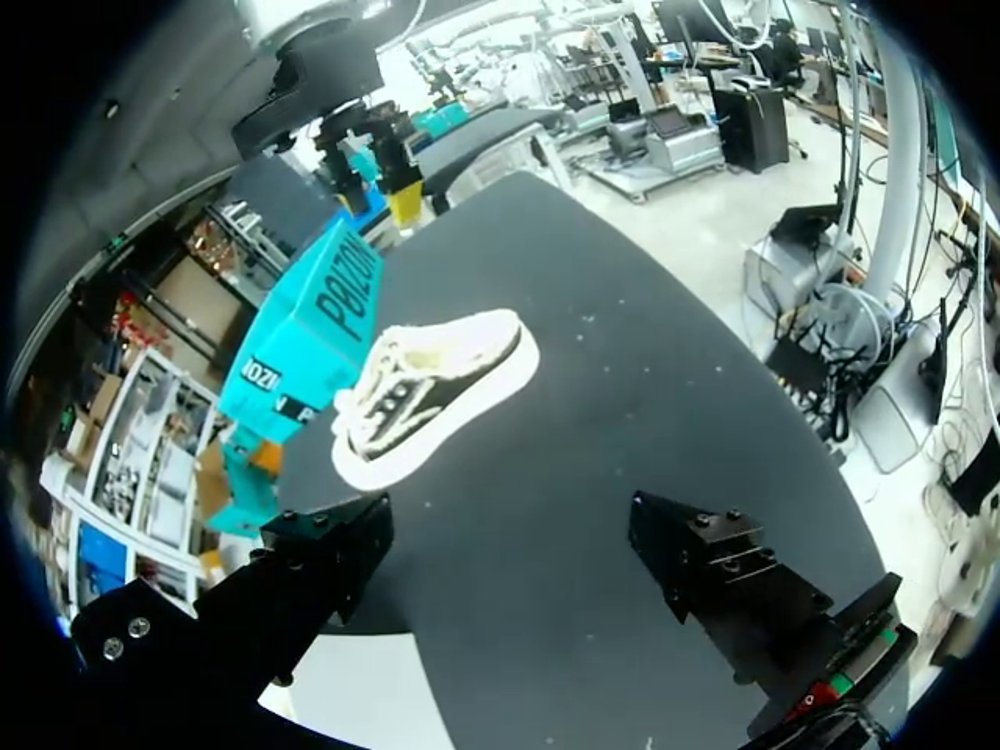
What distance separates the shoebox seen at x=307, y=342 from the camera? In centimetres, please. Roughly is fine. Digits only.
40

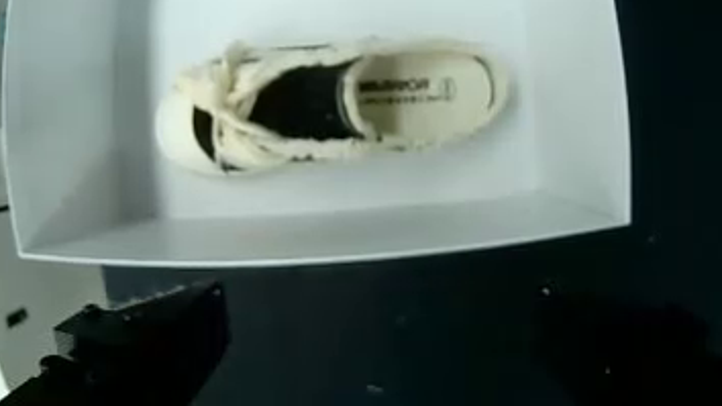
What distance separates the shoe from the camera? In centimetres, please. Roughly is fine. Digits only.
28

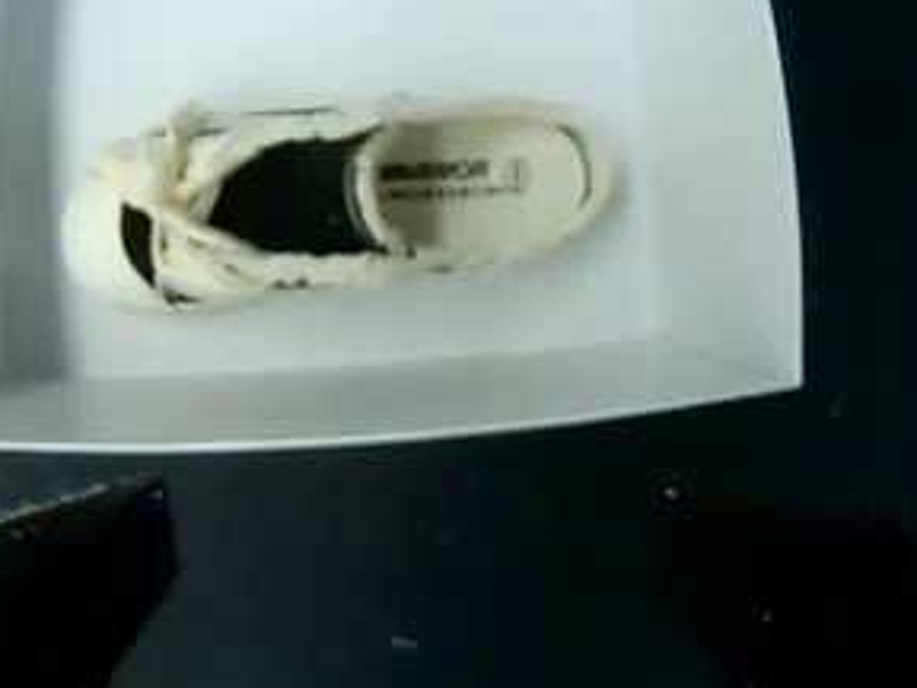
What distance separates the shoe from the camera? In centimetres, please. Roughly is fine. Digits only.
29

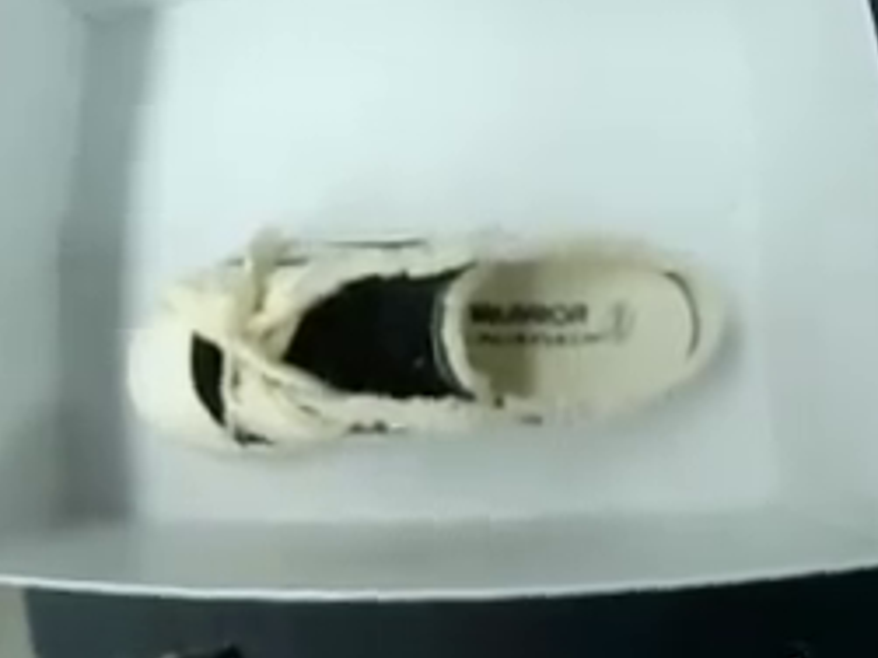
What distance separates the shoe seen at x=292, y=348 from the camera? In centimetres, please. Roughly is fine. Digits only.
29

